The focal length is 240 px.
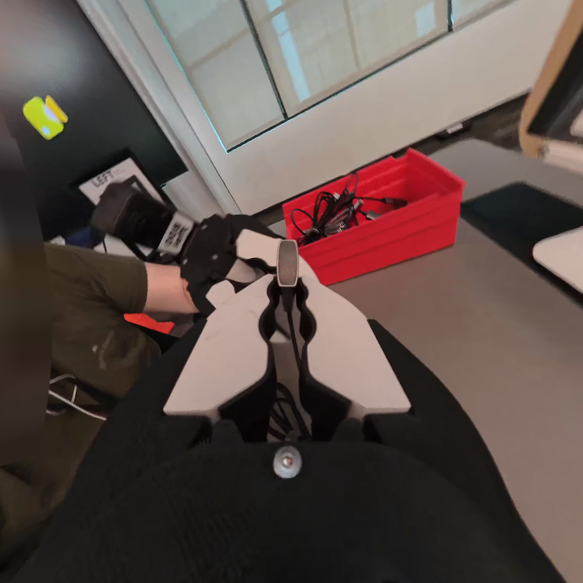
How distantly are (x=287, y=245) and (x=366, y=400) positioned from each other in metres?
0.068

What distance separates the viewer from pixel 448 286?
34.7 cm

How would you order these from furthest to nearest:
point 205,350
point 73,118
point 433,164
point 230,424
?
point 73,118 → point 433,164 → point 205,350 → point 230,424

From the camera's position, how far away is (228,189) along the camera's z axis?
280.0 cm

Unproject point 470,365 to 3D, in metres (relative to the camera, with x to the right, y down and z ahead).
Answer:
(0.195, 0.081, 0.267)

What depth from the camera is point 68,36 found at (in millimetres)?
994

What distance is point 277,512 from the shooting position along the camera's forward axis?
4.3cm

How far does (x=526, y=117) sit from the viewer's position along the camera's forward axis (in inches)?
10.98

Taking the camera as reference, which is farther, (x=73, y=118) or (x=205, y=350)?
(x=73, y=118)

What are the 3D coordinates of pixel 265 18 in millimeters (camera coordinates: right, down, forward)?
(-213, -2267, 2034)

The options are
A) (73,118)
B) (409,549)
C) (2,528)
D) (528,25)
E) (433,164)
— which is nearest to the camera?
(409,549)

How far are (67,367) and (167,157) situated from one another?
1.258 m

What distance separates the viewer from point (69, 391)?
1.162 ft

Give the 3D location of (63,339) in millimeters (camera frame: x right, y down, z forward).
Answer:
(-342, 72, 367)

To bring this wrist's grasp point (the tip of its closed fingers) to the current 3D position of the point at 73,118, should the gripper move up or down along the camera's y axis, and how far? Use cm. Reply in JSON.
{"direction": "up", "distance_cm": 81.6}

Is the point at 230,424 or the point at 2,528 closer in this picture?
the point at 230,424

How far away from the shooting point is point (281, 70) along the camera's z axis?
2235 mm

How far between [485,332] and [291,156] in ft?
9.146

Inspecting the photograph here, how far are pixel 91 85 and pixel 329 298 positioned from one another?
1624 mm

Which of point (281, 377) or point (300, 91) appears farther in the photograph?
point (300, 91)

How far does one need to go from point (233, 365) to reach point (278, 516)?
41 mm

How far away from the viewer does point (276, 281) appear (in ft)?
0.401

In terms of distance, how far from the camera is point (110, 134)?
1.210m

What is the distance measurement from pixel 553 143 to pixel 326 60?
9.069ft

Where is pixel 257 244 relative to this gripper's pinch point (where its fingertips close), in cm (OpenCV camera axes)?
(-2.8, -3.4, 6.8)

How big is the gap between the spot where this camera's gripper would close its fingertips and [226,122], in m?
2.935

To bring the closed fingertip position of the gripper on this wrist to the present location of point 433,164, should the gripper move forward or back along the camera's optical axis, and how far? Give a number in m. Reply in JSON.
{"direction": "forward", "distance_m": 0.252}
